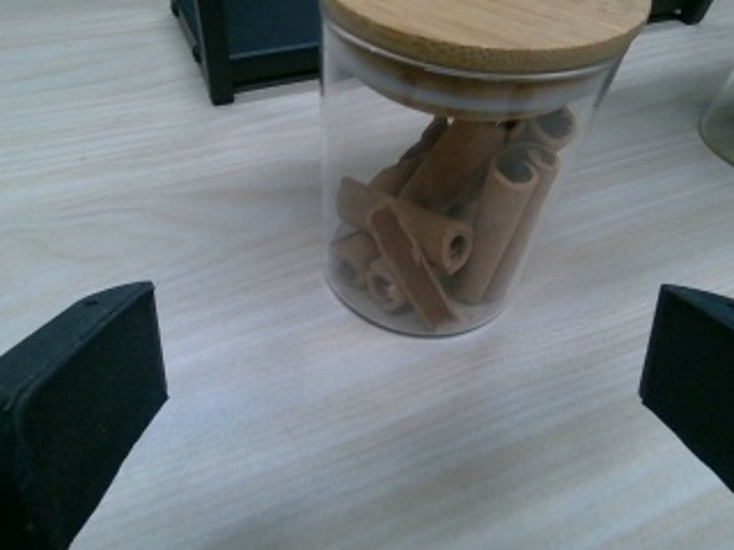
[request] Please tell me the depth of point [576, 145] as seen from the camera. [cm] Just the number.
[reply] 11.2
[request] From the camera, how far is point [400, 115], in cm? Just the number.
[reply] 10.0
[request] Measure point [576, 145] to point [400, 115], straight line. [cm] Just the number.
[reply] 4.2
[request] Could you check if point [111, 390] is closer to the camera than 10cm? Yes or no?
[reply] Yes.
